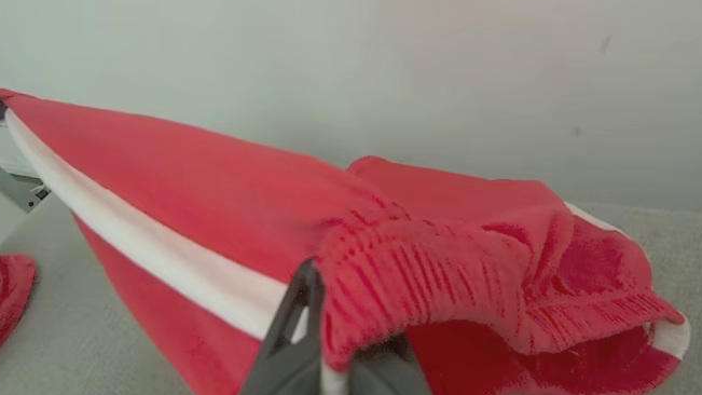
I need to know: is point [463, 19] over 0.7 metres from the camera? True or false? false
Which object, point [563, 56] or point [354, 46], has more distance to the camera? point [354, 46]
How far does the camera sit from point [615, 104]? 0.430 metres
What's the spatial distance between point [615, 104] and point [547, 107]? 0.055 metres
